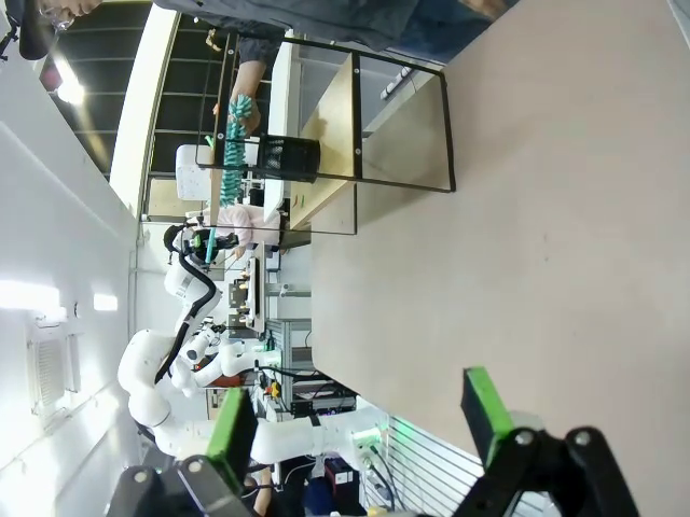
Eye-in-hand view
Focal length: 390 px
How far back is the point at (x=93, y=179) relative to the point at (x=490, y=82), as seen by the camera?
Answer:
2.9 m
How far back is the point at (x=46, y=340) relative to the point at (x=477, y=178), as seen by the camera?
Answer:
1.9 m
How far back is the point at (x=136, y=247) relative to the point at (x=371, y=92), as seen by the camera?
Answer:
2.9 m
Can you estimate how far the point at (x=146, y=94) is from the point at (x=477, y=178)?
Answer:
6.3 m
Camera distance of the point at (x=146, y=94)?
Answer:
5.2 m
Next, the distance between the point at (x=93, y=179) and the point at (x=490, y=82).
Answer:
4.1 m
